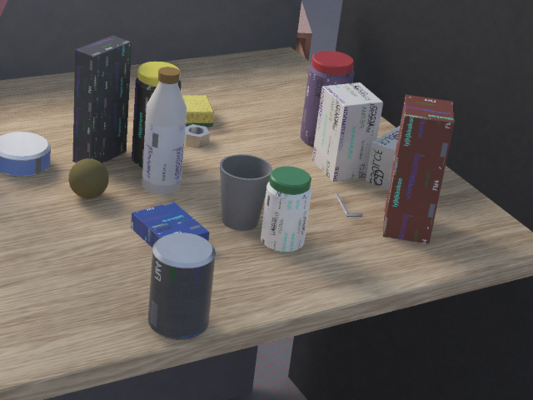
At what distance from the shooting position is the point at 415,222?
1.60 metres

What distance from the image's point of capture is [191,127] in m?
1.81

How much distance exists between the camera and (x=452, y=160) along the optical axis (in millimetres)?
2009

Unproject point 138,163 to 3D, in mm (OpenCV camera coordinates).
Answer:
(-192, -55, 1711)

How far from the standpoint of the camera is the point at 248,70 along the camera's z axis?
208.0 centimetres

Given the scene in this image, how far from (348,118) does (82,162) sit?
1.310 feet

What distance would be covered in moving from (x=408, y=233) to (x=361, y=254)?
0.09 metres

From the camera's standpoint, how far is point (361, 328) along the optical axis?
2372mm

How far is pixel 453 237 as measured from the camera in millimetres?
1635

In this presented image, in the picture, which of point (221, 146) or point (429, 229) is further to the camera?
point (221, 146)

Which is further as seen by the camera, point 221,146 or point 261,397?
point 261,397

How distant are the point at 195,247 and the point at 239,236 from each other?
9.67 inches

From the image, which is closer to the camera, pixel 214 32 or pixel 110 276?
pixel 110 276

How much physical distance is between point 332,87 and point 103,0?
473 mm

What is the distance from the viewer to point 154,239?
1.52 meters

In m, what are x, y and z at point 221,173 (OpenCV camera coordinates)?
(-0.061, -0.036, 1.557)

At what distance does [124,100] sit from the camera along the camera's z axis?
1.70m
